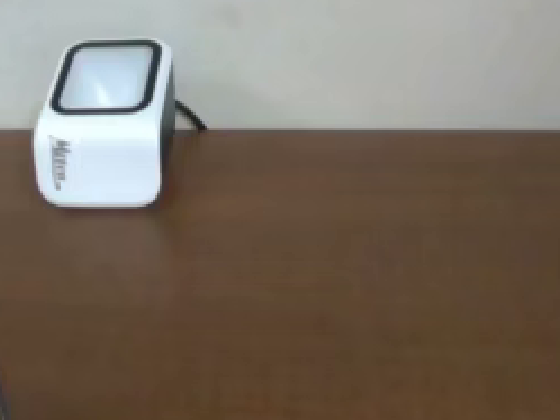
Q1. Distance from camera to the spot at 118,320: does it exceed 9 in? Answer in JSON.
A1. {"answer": true}

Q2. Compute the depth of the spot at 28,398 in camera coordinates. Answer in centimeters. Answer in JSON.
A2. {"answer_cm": 34.6}

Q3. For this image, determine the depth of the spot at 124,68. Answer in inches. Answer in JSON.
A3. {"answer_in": 21.2}

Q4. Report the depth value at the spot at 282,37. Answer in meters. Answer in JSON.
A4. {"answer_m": 0.600}

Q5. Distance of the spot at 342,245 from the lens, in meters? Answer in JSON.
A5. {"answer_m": 0.472}

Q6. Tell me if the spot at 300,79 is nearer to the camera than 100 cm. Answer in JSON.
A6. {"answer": true}

